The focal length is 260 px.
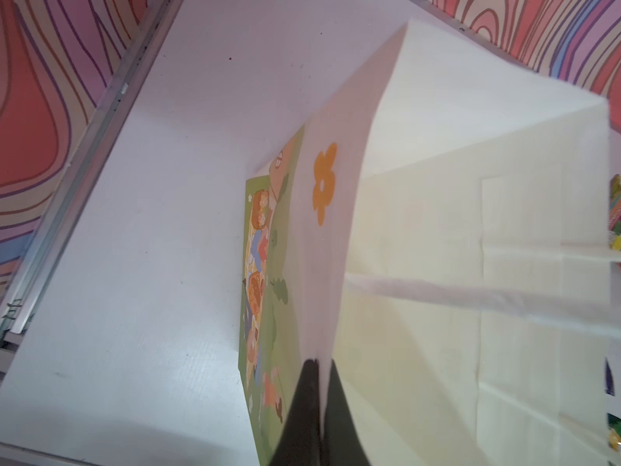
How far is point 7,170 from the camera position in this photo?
28.1 cm

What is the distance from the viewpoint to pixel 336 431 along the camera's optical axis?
0.210ft

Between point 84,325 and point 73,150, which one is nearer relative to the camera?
point 84,325

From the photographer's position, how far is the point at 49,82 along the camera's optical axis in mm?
287

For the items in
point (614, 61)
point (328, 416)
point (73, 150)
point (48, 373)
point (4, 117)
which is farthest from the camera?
point (614, 61)

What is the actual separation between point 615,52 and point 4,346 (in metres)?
0.94

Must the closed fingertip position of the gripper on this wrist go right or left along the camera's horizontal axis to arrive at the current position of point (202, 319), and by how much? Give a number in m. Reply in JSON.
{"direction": "left", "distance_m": 0.133}

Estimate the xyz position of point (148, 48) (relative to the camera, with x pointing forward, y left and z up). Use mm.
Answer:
(349, 217, 231)

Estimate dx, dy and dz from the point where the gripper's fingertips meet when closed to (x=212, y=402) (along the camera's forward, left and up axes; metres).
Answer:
(0.226, 0.119, -0.143)

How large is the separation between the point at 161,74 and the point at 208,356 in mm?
339

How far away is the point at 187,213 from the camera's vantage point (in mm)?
329

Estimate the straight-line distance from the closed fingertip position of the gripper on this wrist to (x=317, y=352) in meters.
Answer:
0.02

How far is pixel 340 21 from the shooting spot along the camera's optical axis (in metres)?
0.39

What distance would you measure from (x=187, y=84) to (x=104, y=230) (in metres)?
0.20

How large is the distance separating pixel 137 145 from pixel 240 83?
151 mm

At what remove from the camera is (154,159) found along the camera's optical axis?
326 millimetres

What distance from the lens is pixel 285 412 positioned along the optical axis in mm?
111

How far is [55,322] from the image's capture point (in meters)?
0.30

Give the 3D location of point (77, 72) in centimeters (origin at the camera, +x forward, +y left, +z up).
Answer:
(31.3, 27.8, 17.9)

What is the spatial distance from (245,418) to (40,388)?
8.85 inches

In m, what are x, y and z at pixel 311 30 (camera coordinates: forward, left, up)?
(0.378, -0.002, 0.278)

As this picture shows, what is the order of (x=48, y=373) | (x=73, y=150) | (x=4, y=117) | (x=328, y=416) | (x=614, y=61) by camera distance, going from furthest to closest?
(x=614, y=61)
(x=73, y=150)
(x=48, y=373)
(x=4, y=117)
(x=328, y=416)

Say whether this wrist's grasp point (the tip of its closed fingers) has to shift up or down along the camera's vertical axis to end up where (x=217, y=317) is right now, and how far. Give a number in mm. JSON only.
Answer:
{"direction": "down", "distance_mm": 49}

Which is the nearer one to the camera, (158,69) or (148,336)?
(148,336)

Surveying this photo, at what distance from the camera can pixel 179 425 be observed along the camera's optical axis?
31.3 centimetres
